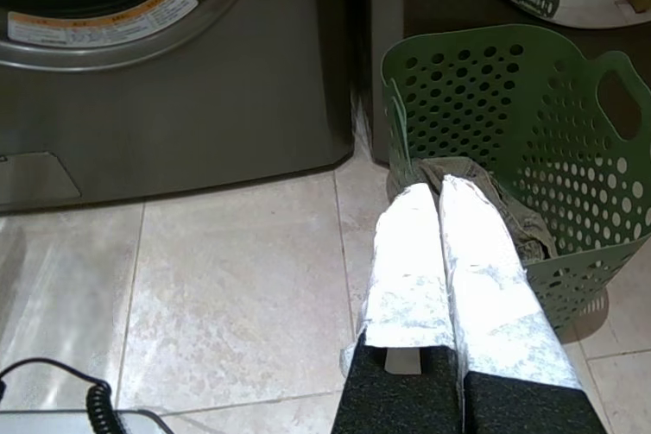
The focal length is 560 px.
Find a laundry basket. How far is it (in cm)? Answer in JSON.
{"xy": [489, 88], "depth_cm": 87.2}
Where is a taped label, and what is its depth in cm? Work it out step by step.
Location: (110, 30)
Edge pixels: (10, 38), (197, 4)
Span in pixels = sqrt((197 - 10)**2 + (38 - 4)**2) = 190 px
Real span ~ 25.2 cm
Distance = focal length * real span / span in pixels = 560 * 25.2 / 190 = 74.3 cm
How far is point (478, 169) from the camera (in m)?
0.95
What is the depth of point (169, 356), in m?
0.83
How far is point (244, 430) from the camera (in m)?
0.77
